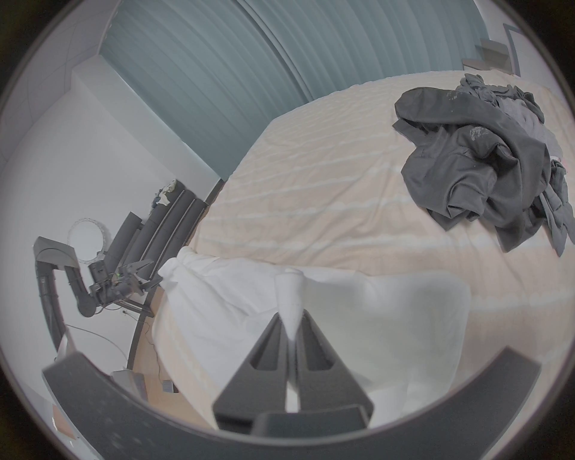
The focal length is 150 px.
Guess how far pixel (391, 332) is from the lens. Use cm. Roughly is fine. 13 centimetres
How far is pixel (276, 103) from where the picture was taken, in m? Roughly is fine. 1.17 metres
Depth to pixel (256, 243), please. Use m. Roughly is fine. 0.32 metres
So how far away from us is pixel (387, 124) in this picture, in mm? 317 millimetres
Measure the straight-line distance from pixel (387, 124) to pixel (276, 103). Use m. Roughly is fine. 1.27 metres
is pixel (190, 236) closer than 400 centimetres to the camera yes
